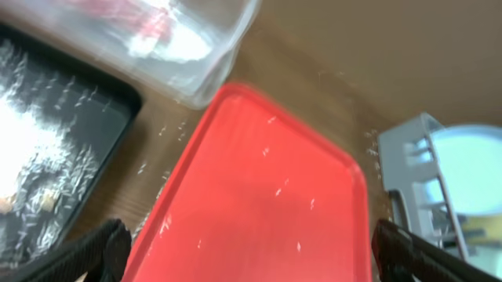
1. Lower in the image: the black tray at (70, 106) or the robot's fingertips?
In the image, the robot's fingertips appear lower than the black tray at (70, 106).
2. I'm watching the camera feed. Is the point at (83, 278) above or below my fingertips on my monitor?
The point at (83, 278) appears below the fingertips in the image.
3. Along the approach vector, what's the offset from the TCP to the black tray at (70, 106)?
17.9 cm.
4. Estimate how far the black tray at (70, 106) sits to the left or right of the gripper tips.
Around 18.6 cm left.
